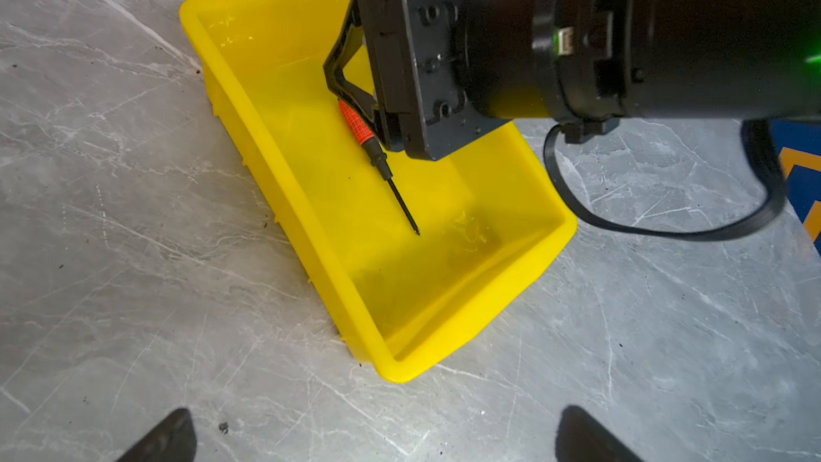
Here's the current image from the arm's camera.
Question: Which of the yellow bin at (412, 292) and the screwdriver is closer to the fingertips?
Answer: the yellow bin

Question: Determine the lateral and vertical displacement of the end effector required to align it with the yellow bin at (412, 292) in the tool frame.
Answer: 2.6 cm to the right / 8.9 cm down

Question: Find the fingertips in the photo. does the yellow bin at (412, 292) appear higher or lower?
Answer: higher

